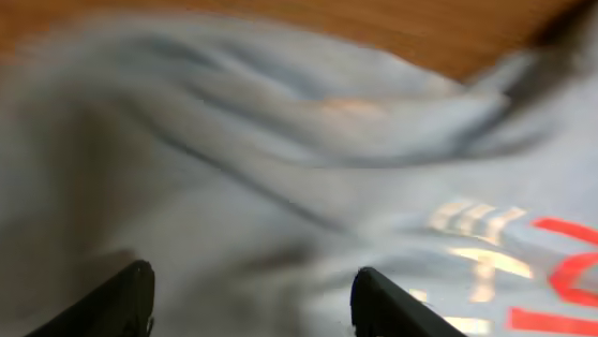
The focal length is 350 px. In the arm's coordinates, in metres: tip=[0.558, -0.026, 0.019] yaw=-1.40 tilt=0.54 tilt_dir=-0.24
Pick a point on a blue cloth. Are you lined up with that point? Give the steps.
Blue cloth: at (266, 177)
Spot straight below the gripper: (236, 257)
Error right in the image: about 0.010 m
Error up in the image: about 0.028 m
Image right, in the arm's axes = (cos(yaw), sin(yaw)) = (cos(-1.40), sin(-1.40)) = (0.170, -0.985)
Image up, in the arm's axes = (-sin(yaw), cos(yaw)) = (0.985, 0.170)
Move = error right * image right + error up * image up = 0.010 * (0.170, -0.985) + 0.028 * (0.985, 0.170) = (0.029, -0.005) m
New position = tip + move = (0.558, -0.026) + (0.029, -0.005) = (0.587, -0.031) m
Length of the move = sqrt(0.029^2 + (-0.005)^2) = 0.029 m
Lined up (within 0.02 m)? 0.029 >= 0.02, so no
